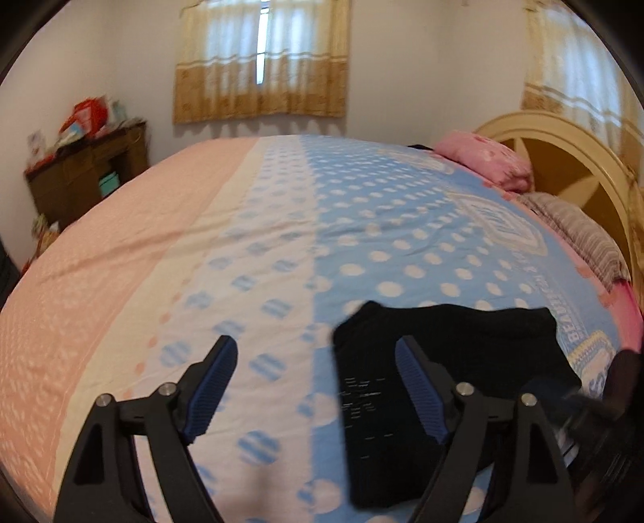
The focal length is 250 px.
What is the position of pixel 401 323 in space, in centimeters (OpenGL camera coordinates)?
(9.3, -5.3, -25.0)

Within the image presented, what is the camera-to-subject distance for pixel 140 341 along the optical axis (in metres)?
0.20

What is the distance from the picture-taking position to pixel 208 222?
0.40 meters

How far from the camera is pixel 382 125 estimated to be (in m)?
1.94

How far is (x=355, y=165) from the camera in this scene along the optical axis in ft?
2.52

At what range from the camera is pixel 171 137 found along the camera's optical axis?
1.82 meters

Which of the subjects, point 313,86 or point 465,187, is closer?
point 465,187

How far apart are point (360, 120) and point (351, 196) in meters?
1.88

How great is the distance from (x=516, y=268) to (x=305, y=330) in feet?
1.39

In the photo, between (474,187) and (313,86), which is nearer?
(474,187)

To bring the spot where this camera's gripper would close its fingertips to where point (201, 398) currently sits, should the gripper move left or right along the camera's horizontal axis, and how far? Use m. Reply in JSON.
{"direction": "left", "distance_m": 0.037}

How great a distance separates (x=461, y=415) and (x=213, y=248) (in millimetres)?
355

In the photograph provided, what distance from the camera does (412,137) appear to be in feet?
6.52

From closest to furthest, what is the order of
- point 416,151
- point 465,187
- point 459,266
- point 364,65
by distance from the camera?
point 459,266 → point 465,187 → point 416,151 → point 364,65

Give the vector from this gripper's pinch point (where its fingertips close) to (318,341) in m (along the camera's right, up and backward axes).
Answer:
(0.004, -0.031, -0.106)

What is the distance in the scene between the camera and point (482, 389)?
0.19 metres

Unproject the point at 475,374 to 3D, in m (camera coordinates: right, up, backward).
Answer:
(0.166, -0.104, -0.200)

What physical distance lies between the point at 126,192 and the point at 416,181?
2.875 ft

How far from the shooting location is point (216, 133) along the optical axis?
188.6 cm

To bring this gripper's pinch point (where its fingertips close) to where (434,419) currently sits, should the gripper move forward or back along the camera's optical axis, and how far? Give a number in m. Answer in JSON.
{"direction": "back", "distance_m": 0.067}

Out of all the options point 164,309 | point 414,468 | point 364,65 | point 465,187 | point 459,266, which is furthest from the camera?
point 364,65

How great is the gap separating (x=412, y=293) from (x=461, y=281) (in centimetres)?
9.6

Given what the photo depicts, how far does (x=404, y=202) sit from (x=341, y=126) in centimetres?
184.9

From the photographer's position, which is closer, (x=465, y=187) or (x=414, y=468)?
(x=414, y=468)

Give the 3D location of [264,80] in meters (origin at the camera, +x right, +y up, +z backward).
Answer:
(-0.426, 1.643, -1.591)

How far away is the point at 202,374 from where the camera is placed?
0.07 m

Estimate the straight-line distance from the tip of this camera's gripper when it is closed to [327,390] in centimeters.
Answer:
9.3
